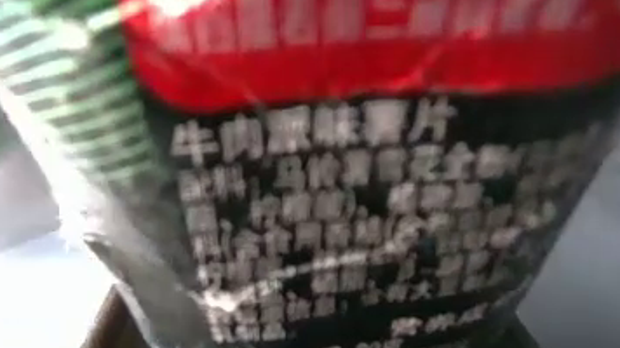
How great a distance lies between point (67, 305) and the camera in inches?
9.11

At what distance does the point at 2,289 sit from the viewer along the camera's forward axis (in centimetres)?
23.8

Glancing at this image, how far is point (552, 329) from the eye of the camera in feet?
0.741

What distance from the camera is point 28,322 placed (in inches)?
8.91

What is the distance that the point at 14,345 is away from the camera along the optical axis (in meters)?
0.219
